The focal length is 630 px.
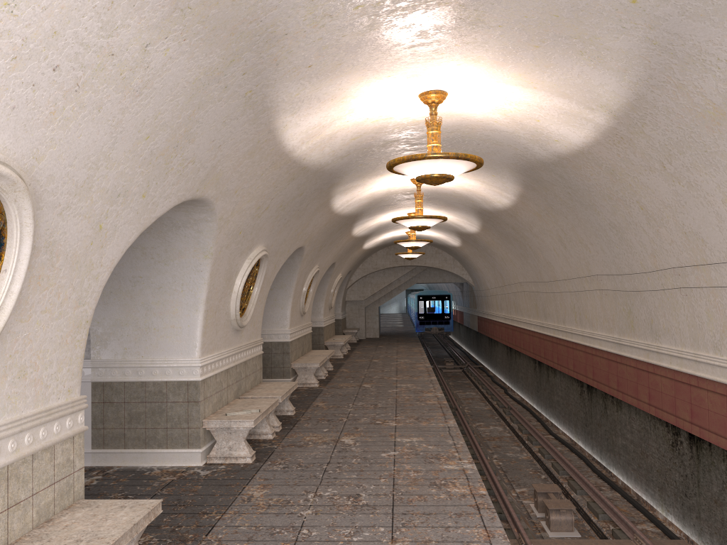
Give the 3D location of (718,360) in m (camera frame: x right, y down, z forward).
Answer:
(3.62, 0.90, 6.43)

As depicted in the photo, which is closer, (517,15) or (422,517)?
(517,15)

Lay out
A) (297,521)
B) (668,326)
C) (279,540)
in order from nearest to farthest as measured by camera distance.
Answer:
(279,540) → (297,521) → (668,326)

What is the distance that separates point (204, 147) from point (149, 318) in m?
2.95

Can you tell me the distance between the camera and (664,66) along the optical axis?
4628 mm

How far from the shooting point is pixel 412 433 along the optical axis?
868 centimetres

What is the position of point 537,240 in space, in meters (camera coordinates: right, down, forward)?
(3.35, -0.62, 12.13)

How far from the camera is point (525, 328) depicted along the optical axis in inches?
646

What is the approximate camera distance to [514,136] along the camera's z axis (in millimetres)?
7711

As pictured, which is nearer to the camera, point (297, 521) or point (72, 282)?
point (72, 282)

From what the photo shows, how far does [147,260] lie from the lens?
704 cm

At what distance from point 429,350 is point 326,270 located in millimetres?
15611

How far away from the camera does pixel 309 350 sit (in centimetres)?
1619

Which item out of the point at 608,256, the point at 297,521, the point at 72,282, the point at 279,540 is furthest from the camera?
the point at 608,256

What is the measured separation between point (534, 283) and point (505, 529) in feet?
25.1

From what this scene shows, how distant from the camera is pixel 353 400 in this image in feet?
37.7

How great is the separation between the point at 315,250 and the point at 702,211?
341 inches

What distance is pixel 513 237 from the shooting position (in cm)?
1367

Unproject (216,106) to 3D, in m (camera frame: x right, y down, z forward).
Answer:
(-1.09, -1.24, 4.68)

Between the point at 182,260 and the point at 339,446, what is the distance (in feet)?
10.1

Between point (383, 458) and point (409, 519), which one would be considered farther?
point (383, 458)

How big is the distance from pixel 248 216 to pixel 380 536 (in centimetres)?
400

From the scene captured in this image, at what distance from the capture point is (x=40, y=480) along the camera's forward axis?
402 centimetres
